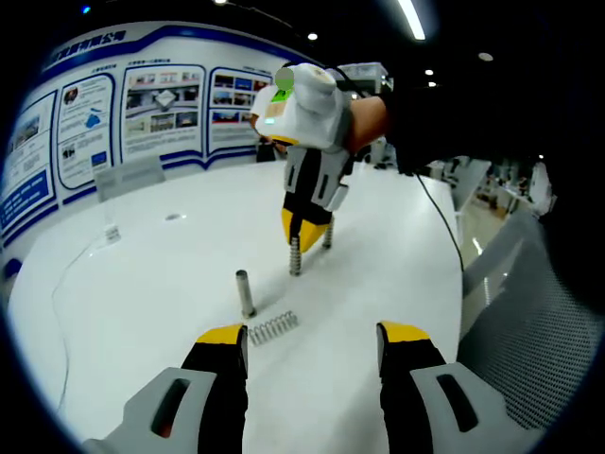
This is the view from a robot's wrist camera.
How much extra depth does point (x=194, y=242) have over point (x=200, y=274)? Round it. -> 7 centimetres.
distance from point (x=200, y=274) to point (x=194, y=242)? Round it. -> 10 centimetres.
Is point (x=181, y=135) more than 81 centimetres from where the picture was taken? -> Yes.
